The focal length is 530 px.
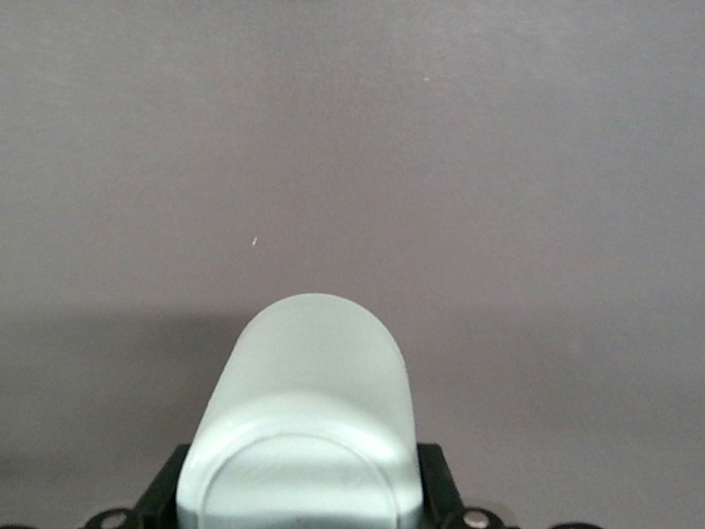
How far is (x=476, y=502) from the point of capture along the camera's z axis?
382 millimetres

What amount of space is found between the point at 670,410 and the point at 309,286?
0.270 meters

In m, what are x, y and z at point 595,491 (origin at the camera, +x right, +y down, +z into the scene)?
(0.179, 0.167, 0.383)

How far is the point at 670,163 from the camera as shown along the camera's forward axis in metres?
0.344

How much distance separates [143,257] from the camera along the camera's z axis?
0.346 m

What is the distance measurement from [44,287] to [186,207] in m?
0.115

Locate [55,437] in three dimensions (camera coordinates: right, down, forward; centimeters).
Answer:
(-21.6, 12.5, 36.5)

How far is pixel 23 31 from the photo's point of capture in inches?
12.63

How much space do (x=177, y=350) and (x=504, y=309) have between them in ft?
0.740

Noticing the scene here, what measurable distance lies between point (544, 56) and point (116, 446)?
0.390 meters

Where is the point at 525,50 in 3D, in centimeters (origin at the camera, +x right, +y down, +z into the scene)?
(10.5, -13.0, 33.1)

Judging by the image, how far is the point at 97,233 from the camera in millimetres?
342

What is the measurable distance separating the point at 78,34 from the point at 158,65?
5.2cm

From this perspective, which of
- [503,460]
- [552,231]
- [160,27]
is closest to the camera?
[160,27]

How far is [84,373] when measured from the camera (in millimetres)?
358

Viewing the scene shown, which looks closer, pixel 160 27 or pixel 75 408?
pixel 160 27

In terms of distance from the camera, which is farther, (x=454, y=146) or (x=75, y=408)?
(x=75, y=408)

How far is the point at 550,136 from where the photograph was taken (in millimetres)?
340

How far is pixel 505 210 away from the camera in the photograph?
0.347 m

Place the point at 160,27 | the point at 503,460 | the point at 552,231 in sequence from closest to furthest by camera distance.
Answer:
the point at 160,27
the point at 552,231
the point at 503,460

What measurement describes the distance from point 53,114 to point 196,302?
0.149 metres

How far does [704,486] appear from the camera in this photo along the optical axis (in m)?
0.384

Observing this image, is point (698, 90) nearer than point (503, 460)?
Yes
